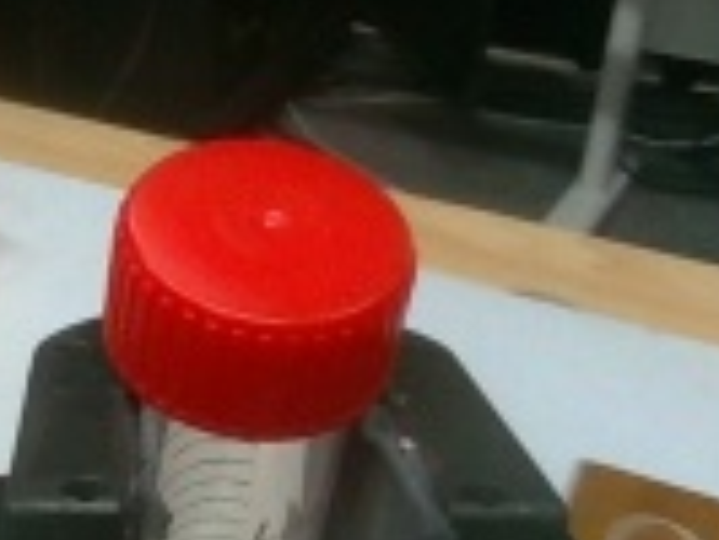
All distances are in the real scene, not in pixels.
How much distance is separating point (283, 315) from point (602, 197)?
1.822 meters

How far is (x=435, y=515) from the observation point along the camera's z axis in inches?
3.00

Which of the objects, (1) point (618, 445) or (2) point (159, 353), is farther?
(1) point (618, 445)

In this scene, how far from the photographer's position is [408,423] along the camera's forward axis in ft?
0.284

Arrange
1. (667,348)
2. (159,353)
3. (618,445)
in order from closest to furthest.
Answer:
(159,353)
(618,445)
(667,348)

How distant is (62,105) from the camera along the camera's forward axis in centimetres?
174.7

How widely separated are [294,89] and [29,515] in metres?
2.153

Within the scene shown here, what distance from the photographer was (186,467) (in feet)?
0.277

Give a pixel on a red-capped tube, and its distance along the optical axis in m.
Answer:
(245,494), 0.085 m

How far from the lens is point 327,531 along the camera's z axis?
9.4 cm

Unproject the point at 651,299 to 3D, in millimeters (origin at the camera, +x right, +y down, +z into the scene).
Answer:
(121, 14, 537)

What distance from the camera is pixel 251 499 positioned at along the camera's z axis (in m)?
0.086

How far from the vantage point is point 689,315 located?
0.528 metres

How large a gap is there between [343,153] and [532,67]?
50.2cm

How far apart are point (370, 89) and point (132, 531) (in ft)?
7.237

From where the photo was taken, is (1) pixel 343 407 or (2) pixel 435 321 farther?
(2) pixel 435 321

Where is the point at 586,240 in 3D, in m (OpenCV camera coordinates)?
(0.101, -0.013, 0.578)

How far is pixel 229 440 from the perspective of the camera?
82 millimetres
